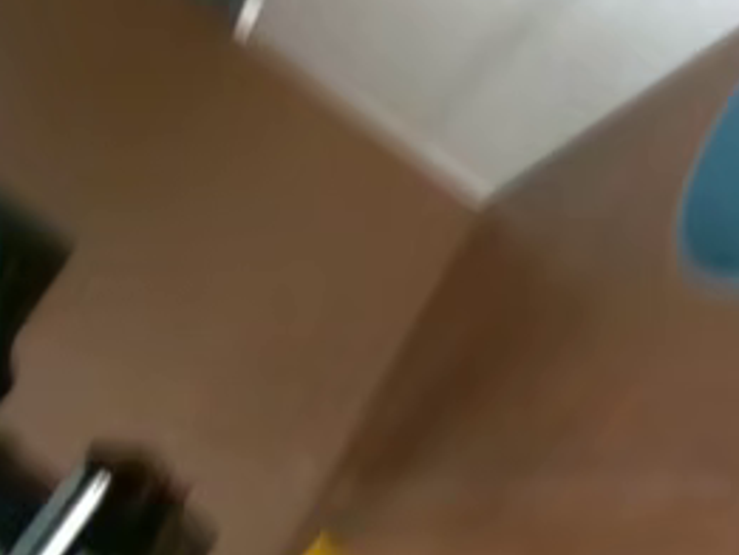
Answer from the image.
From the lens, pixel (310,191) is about 111.7 cm away.
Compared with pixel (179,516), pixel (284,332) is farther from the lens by 67.3 cm.
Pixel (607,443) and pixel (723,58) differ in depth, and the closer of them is pixel (607,443).
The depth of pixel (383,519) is 76.6 cm.
